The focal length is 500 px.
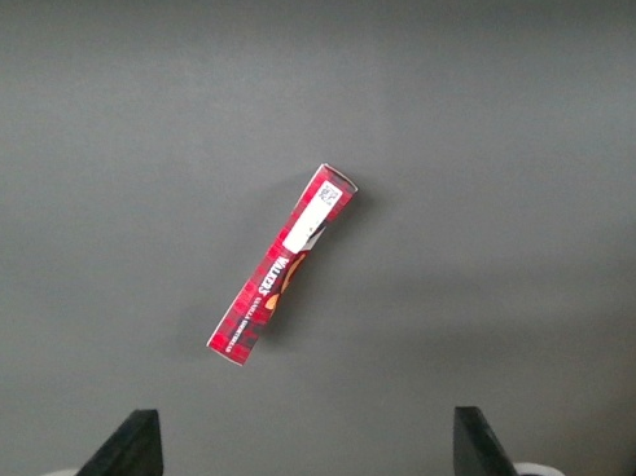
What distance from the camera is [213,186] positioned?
0.562m

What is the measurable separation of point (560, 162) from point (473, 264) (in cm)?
14.6

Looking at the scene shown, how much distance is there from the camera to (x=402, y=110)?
0.541 metres

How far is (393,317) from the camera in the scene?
577 mm

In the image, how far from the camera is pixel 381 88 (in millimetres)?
539

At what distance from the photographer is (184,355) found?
59.3cm

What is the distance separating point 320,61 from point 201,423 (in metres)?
0.441

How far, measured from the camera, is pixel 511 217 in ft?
1.812

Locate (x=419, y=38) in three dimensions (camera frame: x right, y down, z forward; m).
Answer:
(0.107, -0.211, 0.529)

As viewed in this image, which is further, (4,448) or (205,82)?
(4,448)

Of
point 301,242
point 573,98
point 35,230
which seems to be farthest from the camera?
point 35,230

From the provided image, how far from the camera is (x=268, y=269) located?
0.502 metres

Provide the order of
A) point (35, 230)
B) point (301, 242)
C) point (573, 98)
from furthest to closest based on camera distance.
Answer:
point (35, 230)
point (573, 98)
point (301, 242)

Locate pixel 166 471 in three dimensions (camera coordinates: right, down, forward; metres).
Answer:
(-0.195, 0.301, 0.646)

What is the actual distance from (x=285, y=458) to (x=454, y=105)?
45.9 centimetres

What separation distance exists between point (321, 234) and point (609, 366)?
0.377m

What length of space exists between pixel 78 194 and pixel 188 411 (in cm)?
28.2

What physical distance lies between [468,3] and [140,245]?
441 mm

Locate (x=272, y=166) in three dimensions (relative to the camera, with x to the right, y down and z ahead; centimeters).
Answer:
(-4.9, -7.9, 55.6)

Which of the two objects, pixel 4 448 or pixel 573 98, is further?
pixel 4 448

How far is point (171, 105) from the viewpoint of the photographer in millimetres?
552

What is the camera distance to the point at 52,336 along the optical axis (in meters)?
0.595

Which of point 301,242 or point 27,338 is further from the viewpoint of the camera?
point 27,338
